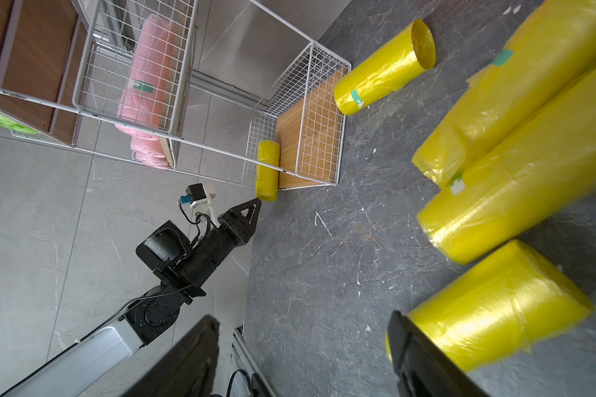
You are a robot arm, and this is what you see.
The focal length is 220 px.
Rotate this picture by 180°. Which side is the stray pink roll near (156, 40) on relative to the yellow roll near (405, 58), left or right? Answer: right
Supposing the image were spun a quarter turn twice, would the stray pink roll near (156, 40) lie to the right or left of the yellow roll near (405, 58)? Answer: right
